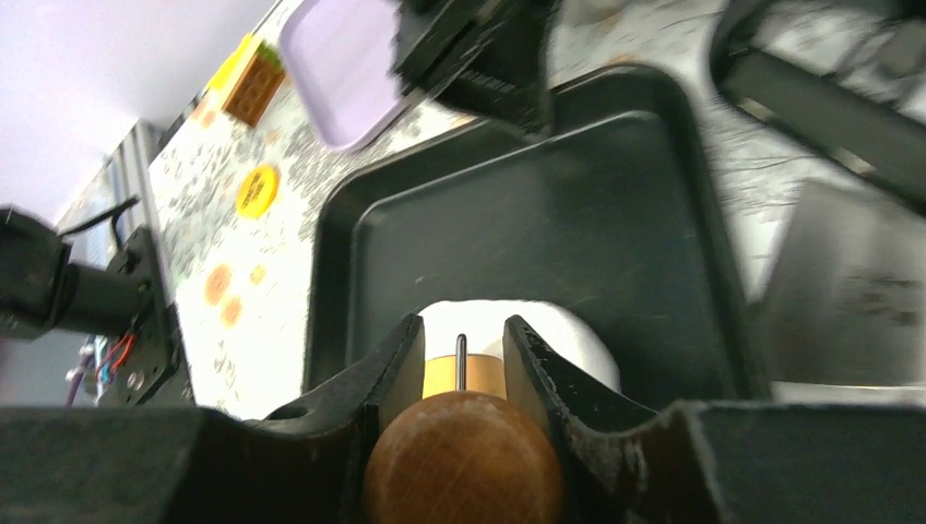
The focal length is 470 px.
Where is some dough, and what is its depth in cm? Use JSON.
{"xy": [471, 317], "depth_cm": 26.1}
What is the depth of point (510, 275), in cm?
26.2
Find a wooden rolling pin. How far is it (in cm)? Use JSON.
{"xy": [464, 464], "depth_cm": 6.9}
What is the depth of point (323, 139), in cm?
37.1
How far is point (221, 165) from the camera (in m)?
0.47
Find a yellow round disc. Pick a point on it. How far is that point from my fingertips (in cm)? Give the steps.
Where the fingertips would meet: pixel (465, 325), depth ≈ 14.9 cm
Yellow round disc: pixel (261, 182), depth ≈ 41.4 cm
Forward = object depth - fingertip depth = 41.4 - 14.9 = 26.5 cm
Right of the fingertips ≈ -18.1 cm
Down from the fingertips ≈ -9.3 cm
Distance = √(forward² + right² + down²) = √(26.5² + (-18.1)² + (-9.3)²) = 33.4 cm
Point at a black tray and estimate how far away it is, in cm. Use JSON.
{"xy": [573, 221], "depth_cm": 25.3}
